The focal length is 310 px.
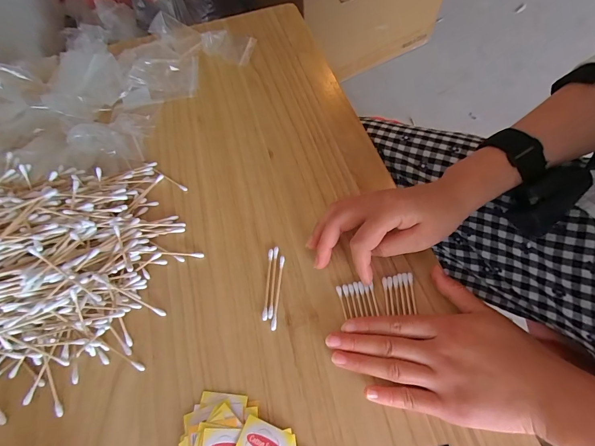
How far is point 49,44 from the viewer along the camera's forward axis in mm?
1339

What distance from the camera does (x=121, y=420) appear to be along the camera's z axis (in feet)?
0.851

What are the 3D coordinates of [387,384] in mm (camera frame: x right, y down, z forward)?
(72, 129, 251)

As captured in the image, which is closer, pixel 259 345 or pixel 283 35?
pixel 259 345

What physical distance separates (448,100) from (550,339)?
1135 millimetres

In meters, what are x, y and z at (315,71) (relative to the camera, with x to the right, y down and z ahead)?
(0.027, -0.226, 0.467)

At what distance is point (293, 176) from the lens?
371mm

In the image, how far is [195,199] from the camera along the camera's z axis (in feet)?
1.189

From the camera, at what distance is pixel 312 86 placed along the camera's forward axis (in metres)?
0.454

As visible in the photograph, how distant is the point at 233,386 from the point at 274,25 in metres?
0.546

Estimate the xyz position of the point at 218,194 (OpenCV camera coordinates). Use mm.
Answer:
(-91, -33, 363)

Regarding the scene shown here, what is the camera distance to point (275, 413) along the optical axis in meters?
0.253

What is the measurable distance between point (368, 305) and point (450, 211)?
0.111 metres

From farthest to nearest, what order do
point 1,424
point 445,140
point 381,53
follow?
1. point 381,53
2. point 445,140
3. point 1,424

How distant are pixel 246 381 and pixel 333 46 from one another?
1174mm

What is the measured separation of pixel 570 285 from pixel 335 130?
298mm

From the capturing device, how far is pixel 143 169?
0.381m

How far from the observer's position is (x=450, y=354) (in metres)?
0.245

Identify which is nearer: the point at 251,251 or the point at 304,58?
the point at 251,251

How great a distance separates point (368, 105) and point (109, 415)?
168.4 cm

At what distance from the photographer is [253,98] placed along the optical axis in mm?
451

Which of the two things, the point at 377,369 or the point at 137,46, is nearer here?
the point at 377,369

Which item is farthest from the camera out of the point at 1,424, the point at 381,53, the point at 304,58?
the point at 381,53
